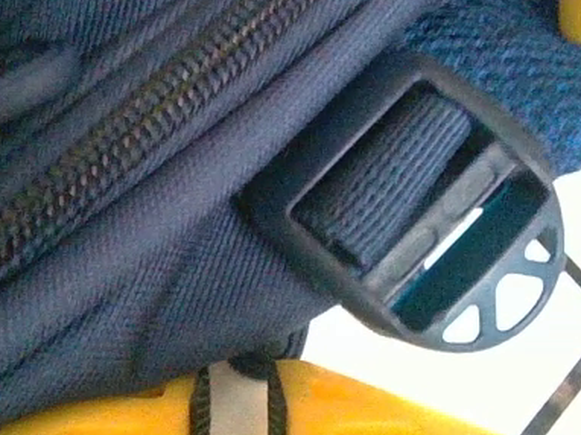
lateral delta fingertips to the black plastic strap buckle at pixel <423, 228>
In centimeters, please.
Right 2.2cm.
